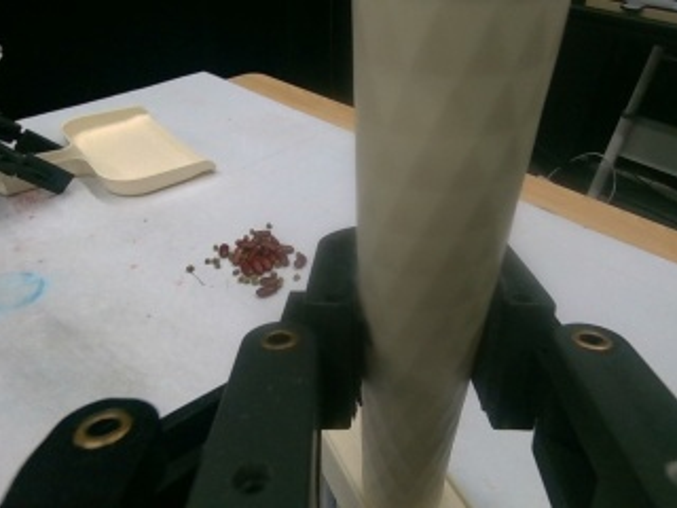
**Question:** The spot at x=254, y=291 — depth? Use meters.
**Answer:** 0.353 meters.

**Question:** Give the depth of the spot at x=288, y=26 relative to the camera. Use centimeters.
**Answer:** 144.0 centimeters.

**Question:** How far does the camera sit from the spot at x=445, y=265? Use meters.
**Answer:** 0.066 meters.

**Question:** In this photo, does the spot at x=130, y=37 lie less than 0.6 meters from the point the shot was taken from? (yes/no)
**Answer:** No.

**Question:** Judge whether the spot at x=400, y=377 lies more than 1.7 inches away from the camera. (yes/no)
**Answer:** Yes.

